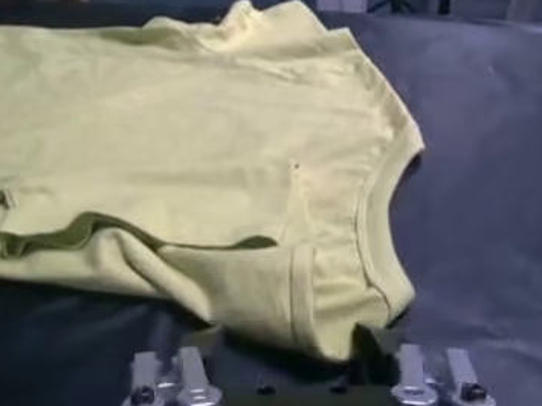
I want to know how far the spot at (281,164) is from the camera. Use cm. 33.6cm
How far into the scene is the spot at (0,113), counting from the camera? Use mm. 419mm
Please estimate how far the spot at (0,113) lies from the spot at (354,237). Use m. 0.320m
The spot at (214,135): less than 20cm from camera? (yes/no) no
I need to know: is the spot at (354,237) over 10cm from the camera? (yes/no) yes
